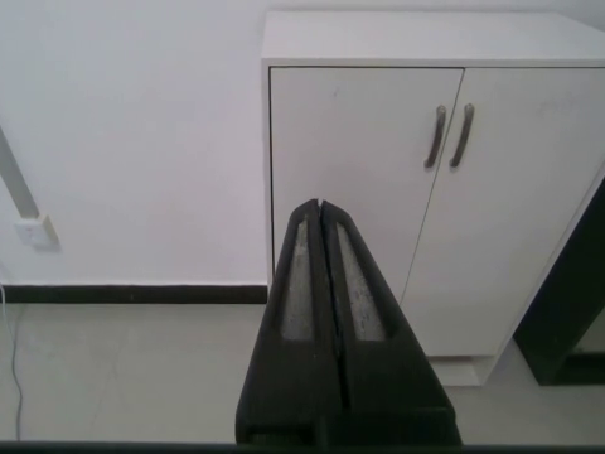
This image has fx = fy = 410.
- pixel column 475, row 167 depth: 61 cm
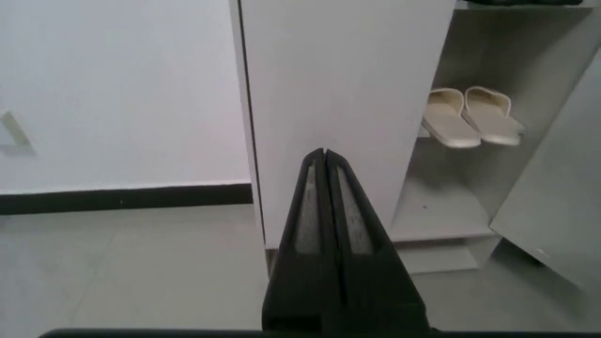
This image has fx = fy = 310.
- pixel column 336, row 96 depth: 40 cm
